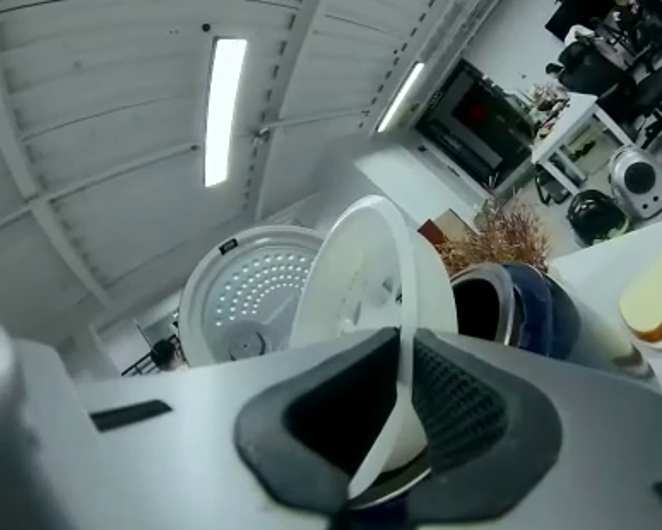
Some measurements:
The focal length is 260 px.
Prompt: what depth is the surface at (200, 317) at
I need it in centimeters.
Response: Around 33 cm

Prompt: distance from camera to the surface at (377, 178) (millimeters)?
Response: Around 3477 mm

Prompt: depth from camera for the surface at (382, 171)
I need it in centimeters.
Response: Around 359 cm

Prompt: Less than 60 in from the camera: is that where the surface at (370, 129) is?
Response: No

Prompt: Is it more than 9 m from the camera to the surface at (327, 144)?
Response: No

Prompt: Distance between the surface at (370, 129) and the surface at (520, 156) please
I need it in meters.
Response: Around 2.80 m

